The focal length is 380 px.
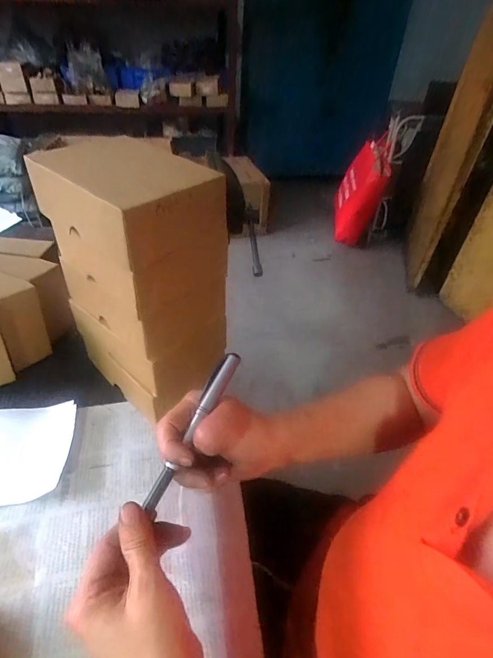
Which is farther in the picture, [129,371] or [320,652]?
[129,371]

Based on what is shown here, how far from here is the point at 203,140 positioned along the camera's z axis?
2.081m

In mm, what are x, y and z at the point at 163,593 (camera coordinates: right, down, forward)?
(-53, 170, 243)

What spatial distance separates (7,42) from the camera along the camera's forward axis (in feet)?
5.988

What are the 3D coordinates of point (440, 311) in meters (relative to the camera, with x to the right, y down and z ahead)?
(0.865, -0.080, 1.679)

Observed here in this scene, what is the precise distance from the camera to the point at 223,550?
0.373 metres

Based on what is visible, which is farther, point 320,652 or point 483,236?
point 483,236

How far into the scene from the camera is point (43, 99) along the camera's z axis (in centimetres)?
182.3

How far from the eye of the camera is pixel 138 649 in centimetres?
21.8

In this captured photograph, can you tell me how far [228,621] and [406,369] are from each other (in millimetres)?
304

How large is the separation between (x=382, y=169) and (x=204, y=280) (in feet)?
5.908

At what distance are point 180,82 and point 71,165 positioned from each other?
74.33 inches

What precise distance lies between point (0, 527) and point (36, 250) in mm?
362

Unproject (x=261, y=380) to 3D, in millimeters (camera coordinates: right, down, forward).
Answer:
(55, 189, 1373)

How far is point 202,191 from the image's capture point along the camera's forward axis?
13.51 inches

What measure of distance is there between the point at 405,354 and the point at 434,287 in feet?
1.930

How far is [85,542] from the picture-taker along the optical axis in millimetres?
369

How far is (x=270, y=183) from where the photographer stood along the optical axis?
2.335m

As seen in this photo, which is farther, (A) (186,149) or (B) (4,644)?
(A) (186,149)

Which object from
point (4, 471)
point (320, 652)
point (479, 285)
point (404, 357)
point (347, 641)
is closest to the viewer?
point (347, 641)

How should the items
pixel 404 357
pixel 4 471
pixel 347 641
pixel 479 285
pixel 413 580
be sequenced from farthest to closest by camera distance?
pixel 479 285 > pixel 404 357 > pixel 4 471 > pixel 347 641 > pixel 413 580

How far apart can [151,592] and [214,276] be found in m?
0.296

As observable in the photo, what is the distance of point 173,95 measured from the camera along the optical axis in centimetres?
204.3
